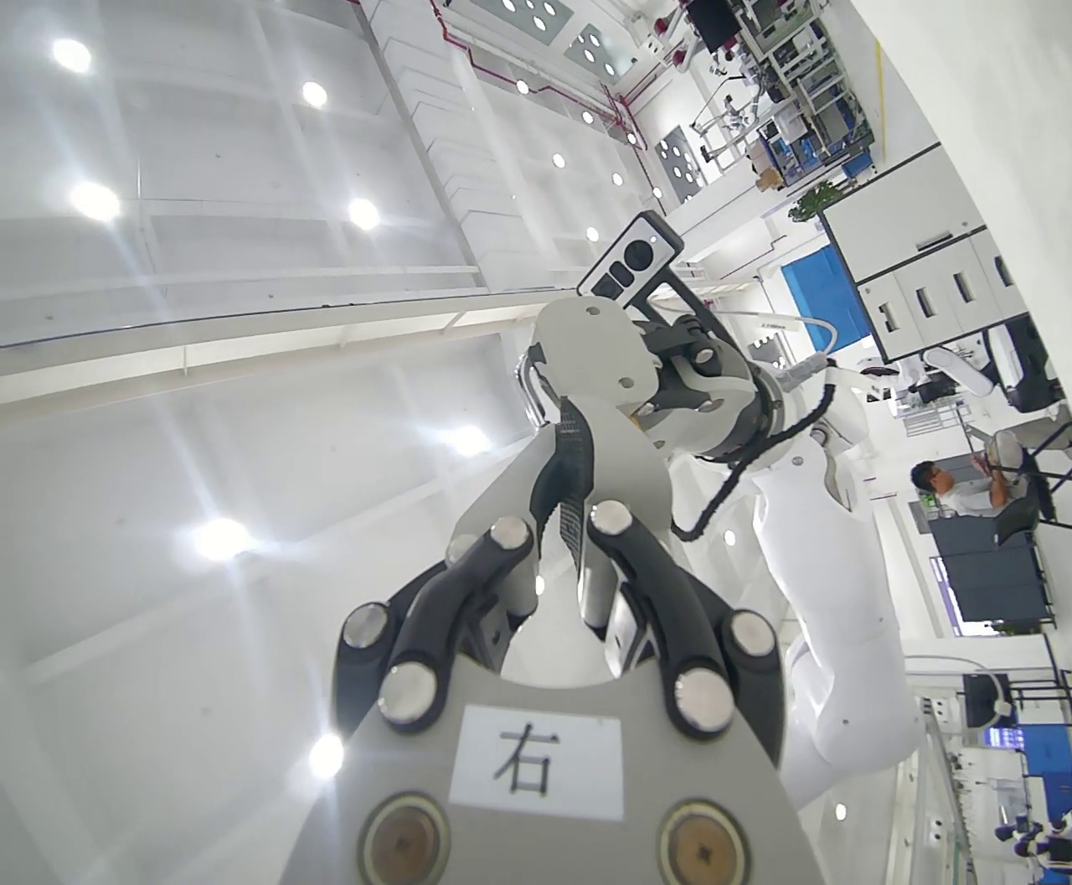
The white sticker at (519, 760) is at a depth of 51 millimetres.
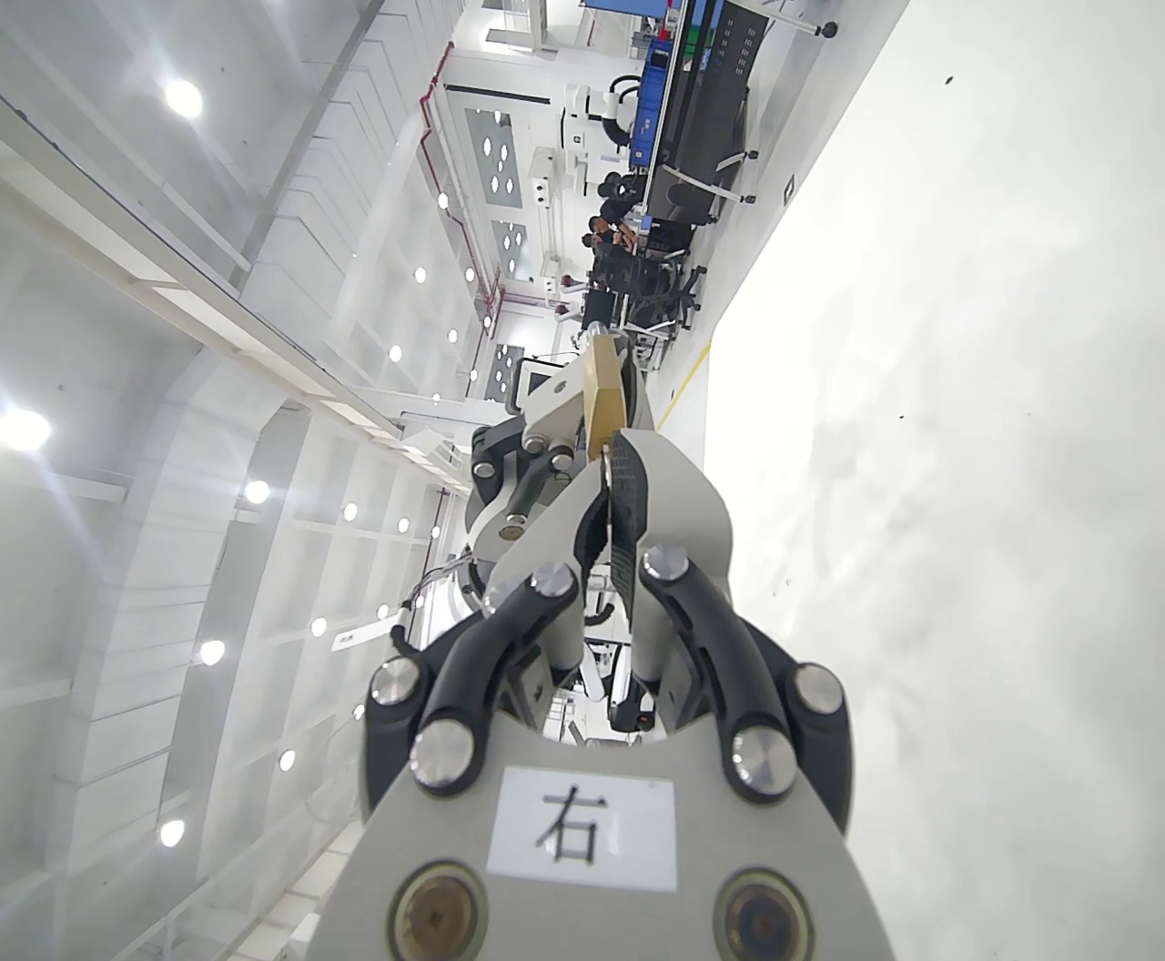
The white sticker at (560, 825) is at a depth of 51 millimetres.
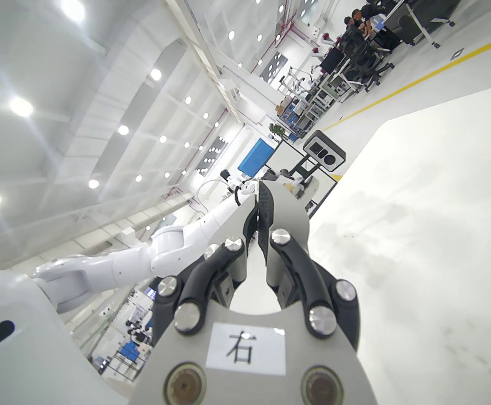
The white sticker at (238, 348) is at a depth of 51 millimetres.
